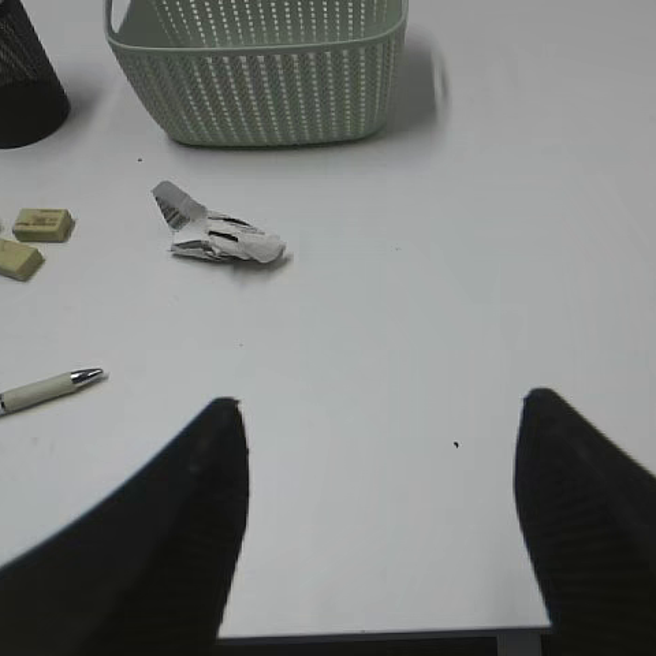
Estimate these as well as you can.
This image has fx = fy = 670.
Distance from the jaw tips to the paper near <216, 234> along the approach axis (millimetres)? 318
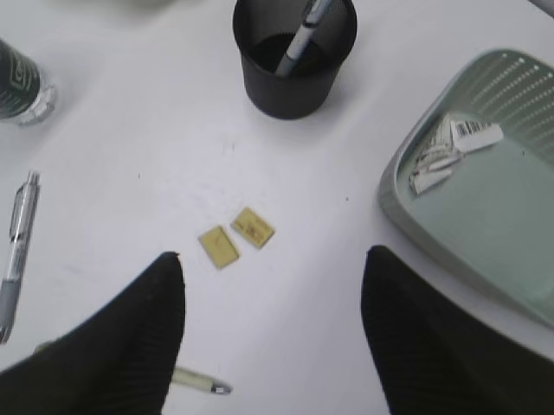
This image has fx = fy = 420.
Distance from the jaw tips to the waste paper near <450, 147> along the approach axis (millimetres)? 236
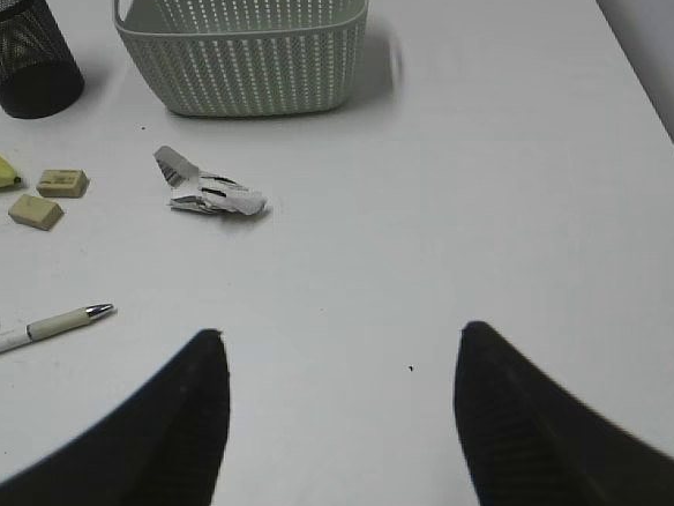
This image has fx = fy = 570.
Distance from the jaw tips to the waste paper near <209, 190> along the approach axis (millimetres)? 323
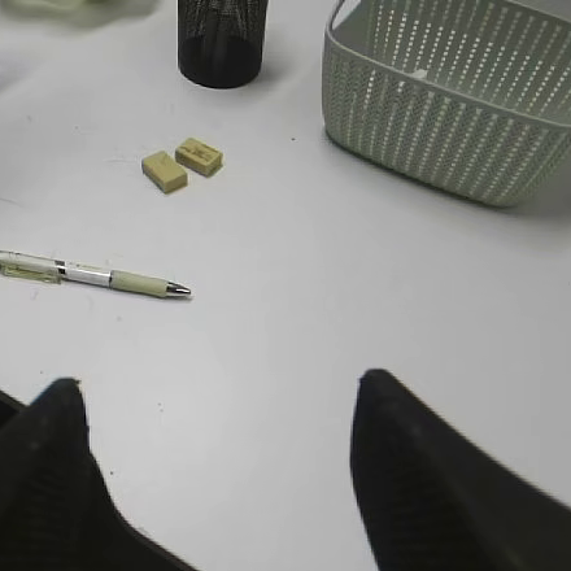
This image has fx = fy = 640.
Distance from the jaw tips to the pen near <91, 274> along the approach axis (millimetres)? 296
